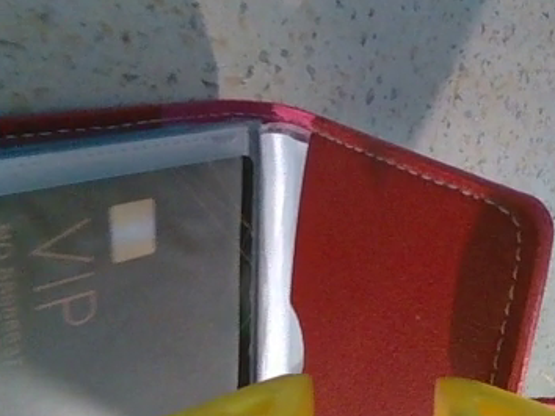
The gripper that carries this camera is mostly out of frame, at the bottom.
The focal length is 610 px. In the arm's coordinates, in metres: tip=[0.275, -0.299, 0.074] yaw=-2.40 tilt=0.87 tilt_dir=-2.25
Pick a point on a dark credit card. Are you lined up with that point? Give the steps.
Dark credit card: pixel (99, 311)
Spot straight below the gripper: (191, 298)
Offset right in the picture ≈ -0.017 m
Offset up in the picture ≈ 0.005 m (measured in the arm's xy plane; from this camera angle, the point appears below the landing spot)
Picture right, in the arm's axes = (cos(yaw), sin(yaw)) = (cos(-2.40), sin(-2.40)) = (-0.737, -0.675)
Picture up, in the arm's axes = (-sin(yaw), cos(yaw)) = (0.675, -0.737)
Move = offset right × picture right + offset up × picture up = -0.017 × (-0.737, -0.675) + 0.005 × (0.675, -0.737) = (0.016, 0.008) m
New position = tip + move = (0.275, -0.299) + (0.016, 0.008) = (0.291, -0.291) m
Length of the move = √(0.016² + 0.008²) = 0.018 m
Lined up (within 0.02 m)? 0.018 < 0.02, so yes
